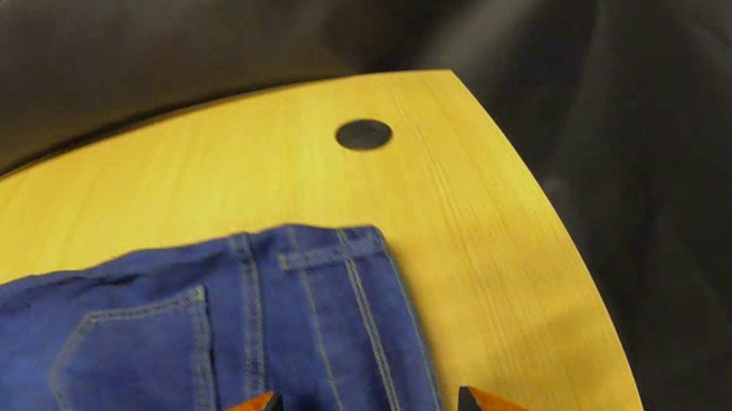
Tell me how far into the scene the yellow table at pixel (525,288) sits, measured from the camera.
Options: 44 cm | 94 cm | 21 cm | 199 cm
21 cm
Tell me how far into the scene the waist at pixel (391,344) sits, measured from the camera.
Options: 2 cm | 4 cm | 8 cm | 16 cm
16 cm
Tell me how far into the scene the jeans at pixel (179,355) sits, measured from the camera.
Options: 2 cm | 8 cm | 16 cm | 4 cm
16 cm
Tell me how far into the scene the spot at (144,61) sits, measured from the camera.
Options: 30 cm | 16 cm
30 cm
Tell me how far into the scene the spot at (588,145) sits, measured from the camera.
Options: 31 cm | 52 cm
52 cm
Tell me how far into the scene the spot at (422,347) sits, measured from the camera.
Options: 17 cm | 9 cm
17 cm
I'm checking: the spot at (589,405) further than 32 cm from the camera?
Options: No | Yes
No
